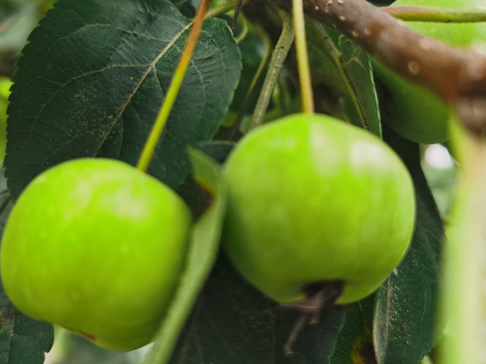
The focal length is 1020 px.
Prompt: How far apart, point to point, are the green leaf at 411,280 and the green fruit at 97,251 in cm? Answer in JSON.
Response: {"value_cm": 9.3}

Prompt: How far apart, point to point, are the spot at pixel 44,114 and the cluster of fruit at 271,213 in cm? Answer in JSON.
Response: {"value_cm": 7.9}

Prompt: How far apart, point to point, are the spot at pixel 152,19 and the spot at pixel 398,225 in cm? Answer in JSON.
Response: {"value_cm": 9.7}

